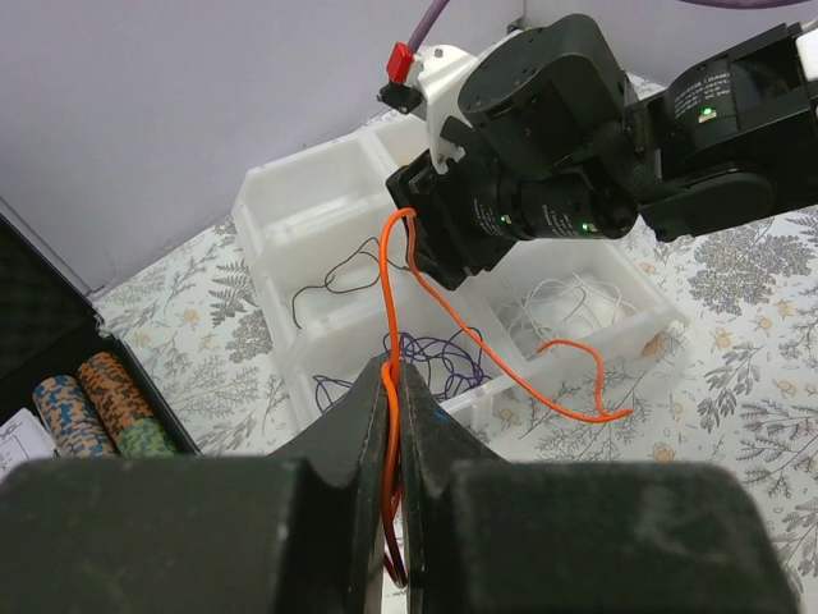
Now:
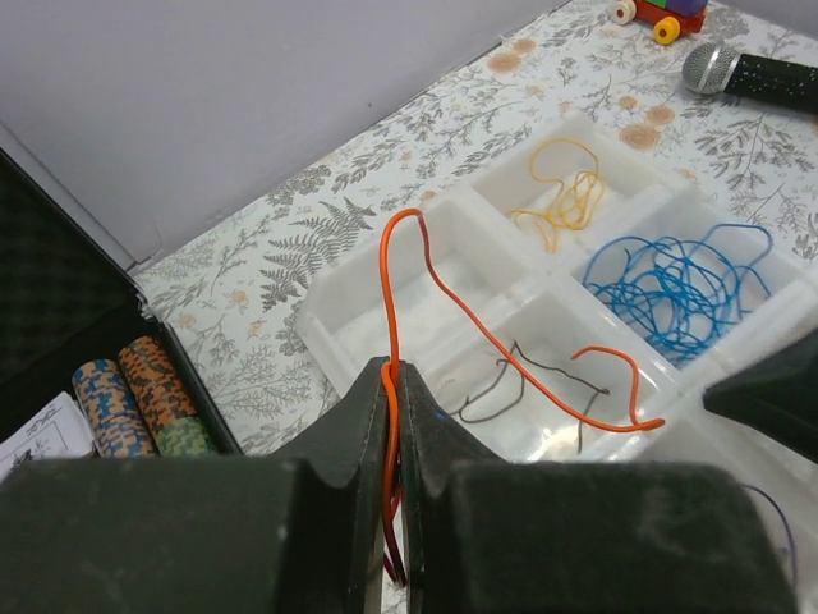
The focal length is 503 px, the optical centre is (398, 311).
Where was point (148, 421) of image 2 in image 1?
[108, 425]
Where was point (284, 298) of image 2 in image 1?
[232, 314]
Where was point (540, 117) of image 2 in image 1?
hidden
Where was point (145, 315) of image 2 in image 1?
[102, 334]
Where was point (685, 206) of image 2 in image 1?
hidden
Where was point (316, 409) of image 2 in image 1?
[263, 407]
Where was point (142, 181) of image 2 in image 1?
[97, 215]
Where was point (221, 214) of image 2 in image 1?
[171, 244]
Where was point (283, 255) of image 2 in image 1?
[229, 277]
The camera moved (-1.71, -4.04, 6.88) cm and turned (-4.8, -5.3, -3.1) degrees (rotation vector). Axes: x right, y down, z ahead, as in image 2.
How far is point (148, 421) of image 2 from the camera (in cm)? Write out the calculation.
Same point in image 1: (108, 425)
Lens distortion: small
With the camera's turn undone = (108, 425) rotated by (4.8, 5.3, 3.1) degrees = (166, 364)
Parallax in y = 364 - 421 = -57 px
Pixels from centre = 364 - 311 = 53 px
Depth = (focal length * move down - pixels from centre * move ahead) / parallax = (503 * (-4.04) - 53 * 6.88) / (-57) = (-2032.12 - 364.64) / (-57) = -2396.76 / (-57) = 42.0 cm
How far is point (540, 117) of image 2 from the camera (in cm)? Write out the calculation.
Same point in image 1: hidden, so can't triangulate
Estimated depth ≈ 57.0 cm
